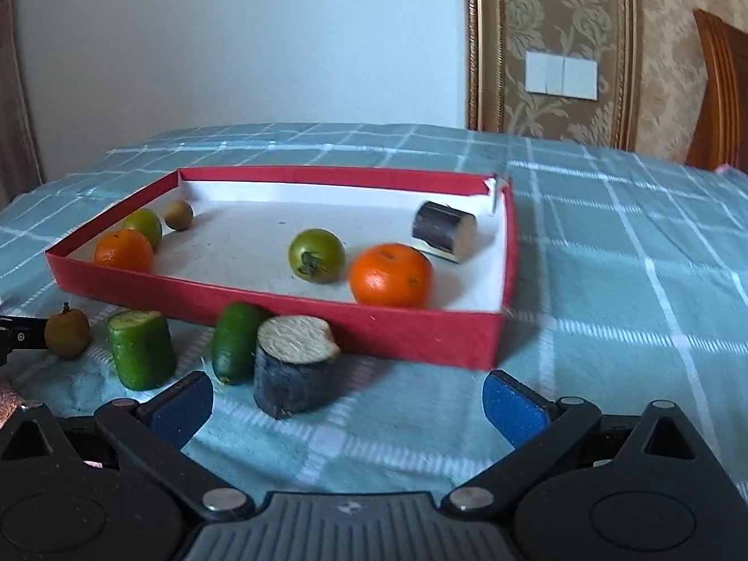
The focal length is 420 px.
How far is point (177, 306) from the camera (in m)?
0.23
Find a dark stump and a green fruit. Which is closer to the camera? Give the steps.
Dark stump: at (294, 364), depth: about 16.2 cm
Green fruit: at (235, 342), depth: about 18.7 cm
Compare the depths: 16.2 < 18.7
Answer: dark stump
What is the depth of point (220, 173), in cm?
39.8
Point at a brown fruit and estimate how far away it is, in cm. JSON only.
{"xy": [67, 332], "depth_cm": 20.4}
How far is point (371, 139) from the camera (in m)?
0.59
